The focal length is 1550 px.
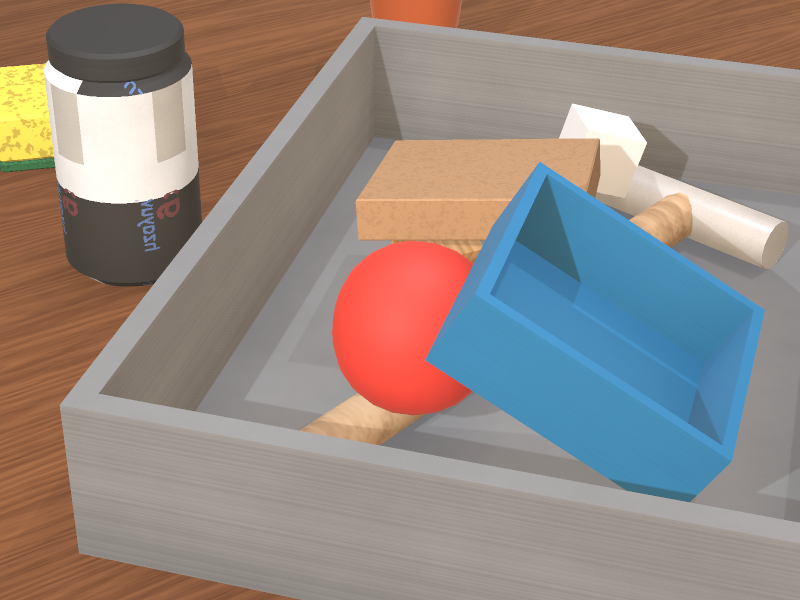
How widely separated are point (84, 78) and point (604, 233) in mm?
262

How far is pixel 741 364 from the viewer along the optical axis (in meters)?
0.622

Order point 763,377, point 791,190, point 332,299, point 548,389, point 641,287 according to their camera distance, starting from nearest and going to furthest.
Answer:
point 548,389, point 641,287, point 763,377, point 332,299, point 791,190

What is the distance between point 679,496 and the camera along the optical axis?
595 mm

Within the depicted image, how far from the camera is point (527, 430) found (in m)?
0.701

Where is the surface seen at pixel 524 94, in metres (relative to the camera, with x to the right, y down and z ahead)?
(0.072, -0.119, 0.903)

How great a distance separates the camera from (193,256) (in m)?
0.686

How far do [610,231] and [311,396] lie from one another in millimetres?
164

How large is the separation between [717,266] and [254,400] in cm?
26.6

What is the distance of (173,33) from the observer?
0.754 meters

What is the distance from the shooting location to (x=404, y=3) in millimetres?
979

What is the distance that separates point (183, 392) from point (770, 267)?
326 mm

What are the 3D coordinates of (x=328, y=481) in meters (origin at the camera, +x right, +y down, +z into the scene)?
(-0.026, 0.067, 0.576)

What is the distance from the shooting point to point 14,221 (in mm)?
859

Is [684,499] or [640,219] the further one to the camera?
[640,219]

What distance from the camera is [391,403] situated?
0.644 m

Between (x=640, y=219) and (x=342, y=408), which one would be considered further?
(x=640, y=219)
